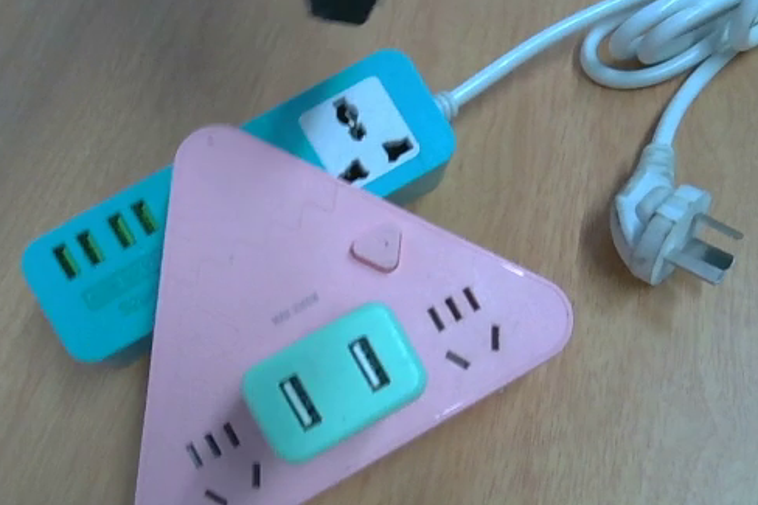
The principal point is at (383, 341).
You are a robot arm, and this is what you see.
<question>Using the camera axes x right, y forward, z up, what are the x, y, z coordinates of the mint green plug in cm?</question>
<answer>(-0.7, 13.9, -0.7)</answer>
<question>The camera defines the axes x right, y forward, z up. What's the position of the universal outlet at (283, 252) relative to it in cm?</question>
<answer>(-3.0, 18.6, 2.7)</answer>
